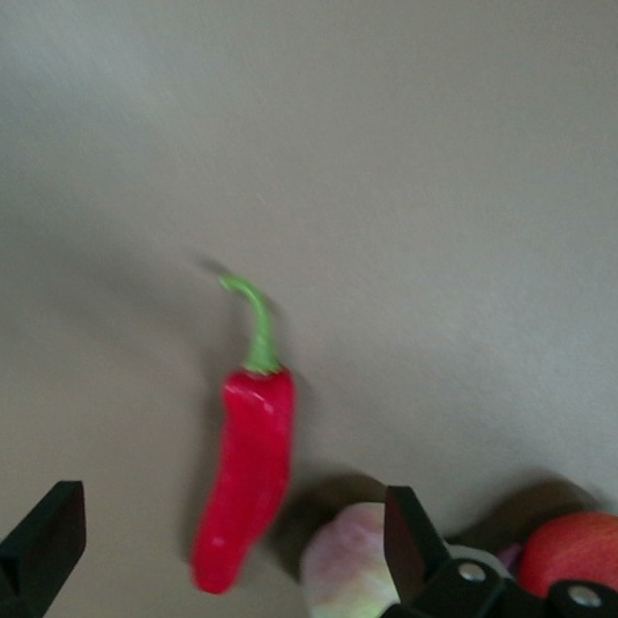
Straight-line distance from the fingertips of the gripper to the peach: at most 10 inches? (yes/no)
Yes.
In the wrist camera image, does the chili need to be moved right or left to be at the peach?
Right.
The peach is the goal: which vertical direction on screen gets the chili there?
Down.
